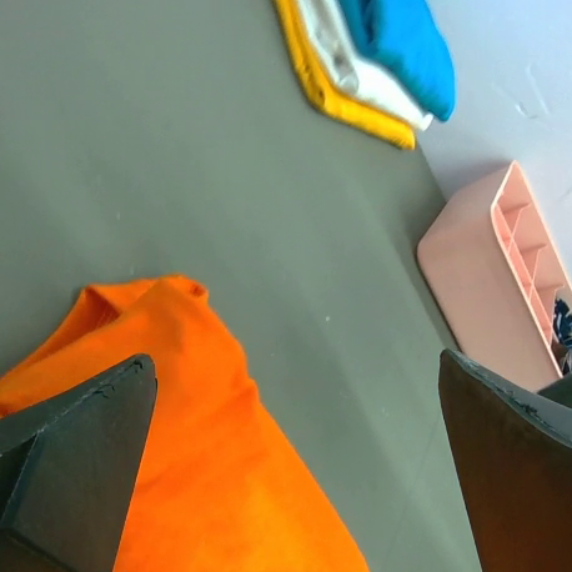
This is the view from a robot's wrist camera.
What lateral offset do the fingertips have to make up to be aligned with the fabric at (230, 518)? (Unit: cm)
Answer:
left by 2.4
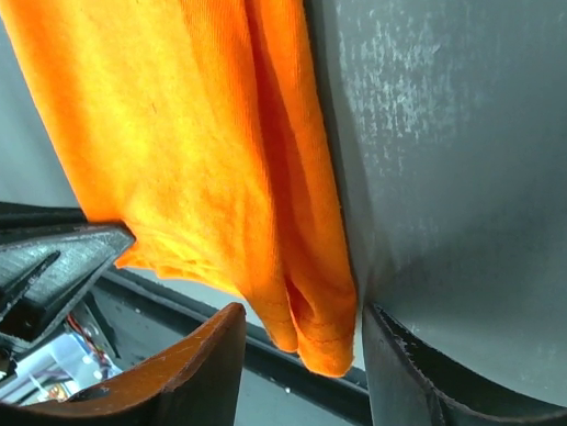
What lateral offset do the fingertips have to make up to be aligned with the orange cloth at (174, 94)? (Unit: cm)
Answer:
left by 3.8
